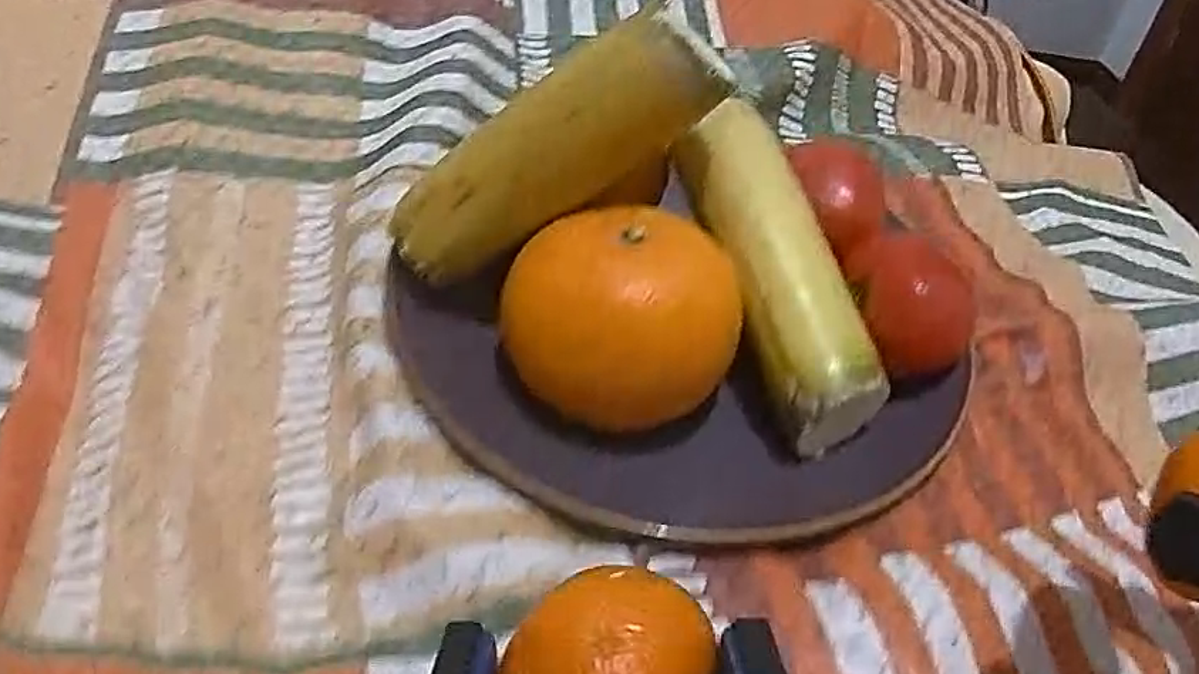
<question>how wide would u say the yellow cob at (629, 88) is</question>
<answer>3.6 cm.</answer>
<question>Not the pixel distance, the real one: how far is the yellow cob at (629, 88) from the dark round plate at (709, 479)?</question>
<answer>10.8 cm.</answer>
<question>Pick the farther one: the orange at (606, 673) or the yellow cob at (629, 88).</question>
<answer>The yellow cob.</answer>
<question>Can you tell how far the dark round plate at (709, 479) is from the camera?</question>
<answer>24.3 cm.</answer>
